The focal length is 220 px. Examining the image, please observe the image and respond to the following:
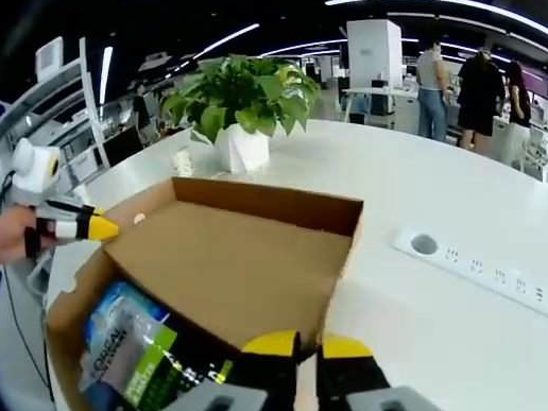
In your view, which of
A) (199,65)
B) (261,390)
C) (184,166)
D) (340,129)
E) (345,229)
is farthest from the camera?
(340,129)

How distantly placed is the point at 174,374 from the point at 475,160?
825mm

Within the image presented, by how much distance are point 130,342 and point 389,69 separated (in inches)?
219.12

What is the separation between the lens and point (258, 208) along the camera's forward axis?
25.1 centimetres

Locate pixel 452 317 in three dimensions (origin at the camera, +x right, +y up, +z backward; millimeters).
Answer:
(189, -117, -160)

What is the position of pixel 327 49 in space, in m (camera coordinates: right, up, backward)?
(1.215, 4.159, -4.730)

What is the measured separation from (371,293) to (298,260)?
10.6 centimetres

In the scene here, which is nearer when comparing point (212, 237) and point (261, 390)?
point (261, 390)

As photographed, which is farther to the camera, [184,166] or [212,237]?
[184,166]

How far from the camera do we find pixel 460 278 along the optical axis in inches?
7.70

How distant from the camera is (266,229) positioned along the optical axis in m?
0.229

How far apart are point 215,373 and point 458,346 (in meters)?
0.225

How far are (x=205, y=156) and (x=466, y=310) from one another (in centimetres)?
80.8

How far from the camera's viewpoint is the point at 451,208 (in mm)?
311

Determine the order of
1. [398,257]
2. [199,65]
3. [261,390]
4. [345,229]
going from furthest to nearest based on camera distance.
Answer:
[199,65] → [398,257] → [345,229] → [261,390]

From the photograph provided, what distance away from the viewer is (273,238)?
21.5cm

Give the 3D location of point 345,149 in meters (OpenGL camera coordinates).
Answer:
(0.200, 0.165, -0.604)

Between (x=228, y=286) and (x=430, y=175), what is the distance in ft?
1.597

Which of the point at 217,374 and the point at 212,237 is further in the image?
the point at 212,237

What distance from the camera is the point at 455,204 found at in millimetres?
318

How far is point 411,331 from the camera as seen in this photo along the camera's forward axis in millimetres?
165

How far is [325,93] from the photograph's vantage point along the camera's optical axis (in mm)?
5092

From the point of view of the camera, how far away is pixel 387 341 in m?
0.166
